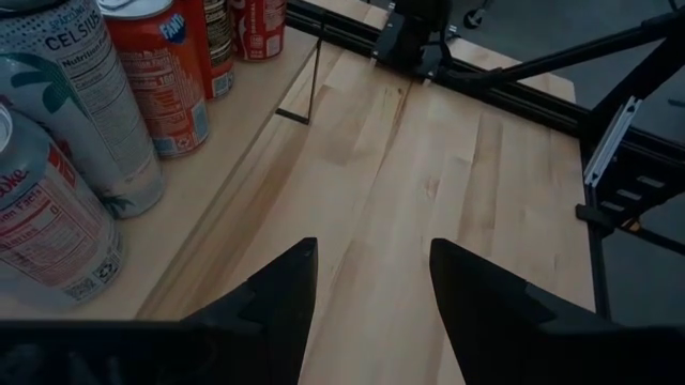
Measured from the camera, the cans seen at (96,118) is 179 millimeters away.
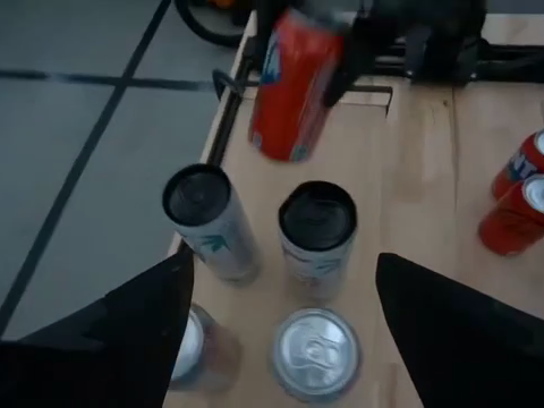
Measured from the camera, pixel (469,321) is 70 millimeters away.
